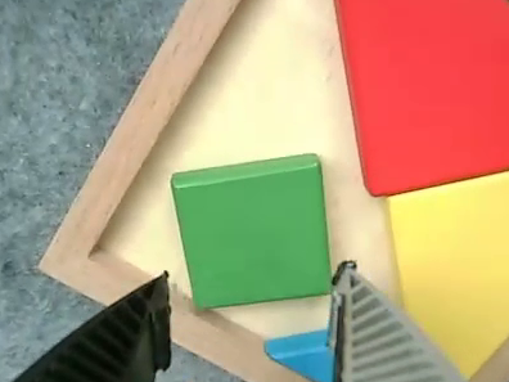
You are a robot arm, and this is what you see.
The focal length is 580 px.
the green square breadth: 3.5 cm
estimated depth of the green square: 13.8 cm
depth of the wooden tray: 13.5 cm
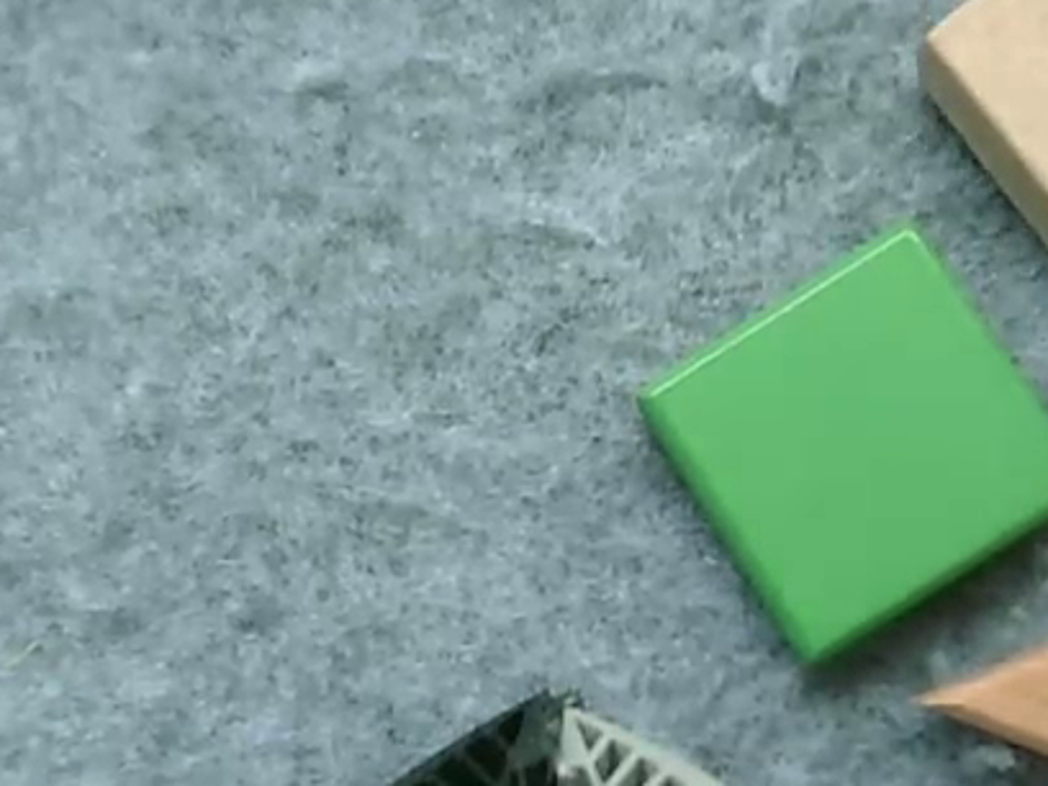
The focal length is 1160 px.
estimated depth of the green square: 12.2 cm
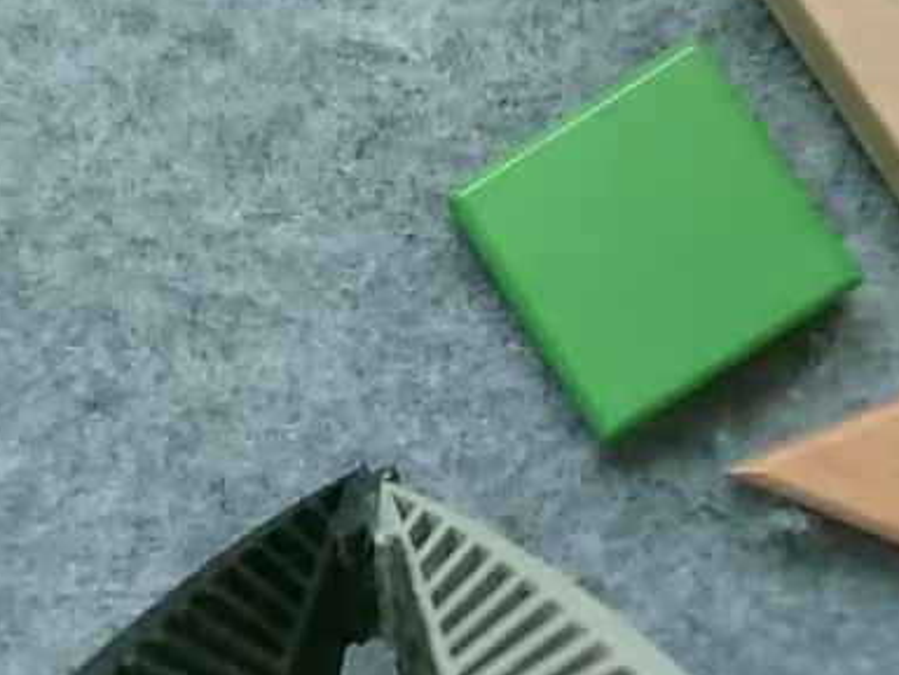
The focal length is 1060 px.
estimated depth of the green square: 12.2 cm
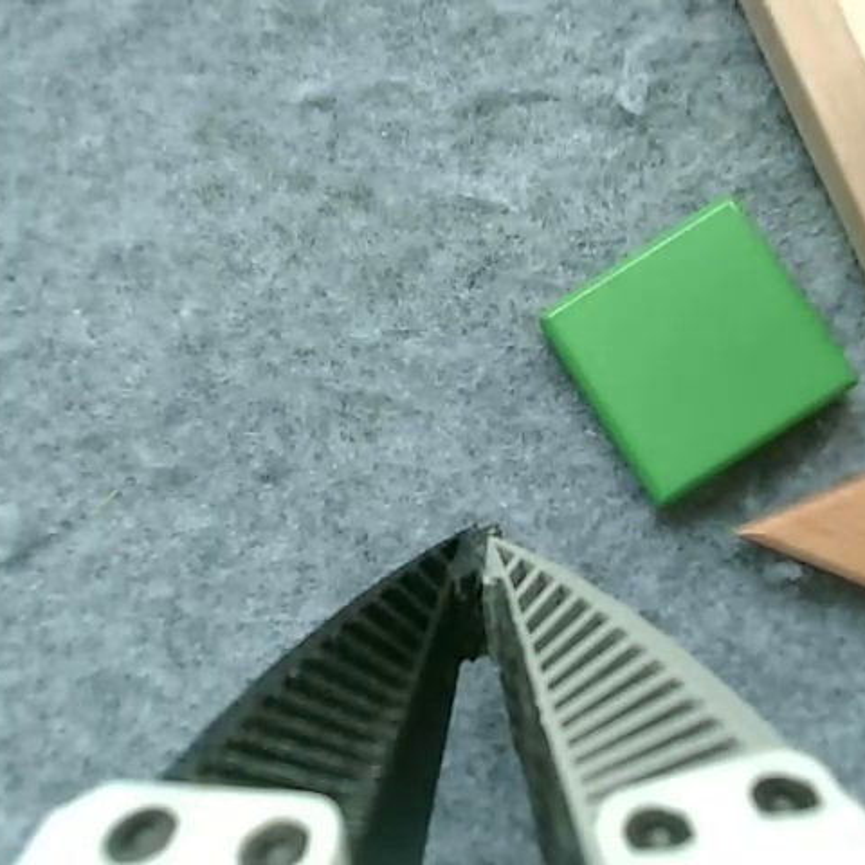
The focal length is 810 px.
estimated depth of the green square: 12.2 cm
